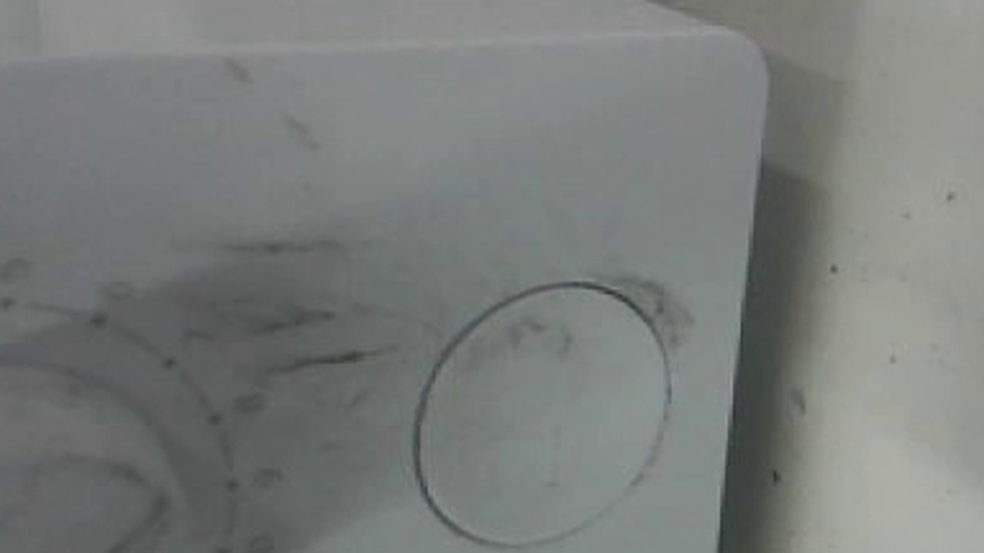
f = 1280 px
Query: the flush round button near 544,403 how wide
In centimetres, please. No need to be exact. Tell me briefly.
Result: Side to side, the width of the flush round button near 544,403 is about 4 cm.
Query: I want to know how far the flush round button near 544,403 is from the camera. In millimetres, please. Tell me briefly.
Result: Along the camera's viewing axis, the flush round button near 544,403 is 157 mm out.
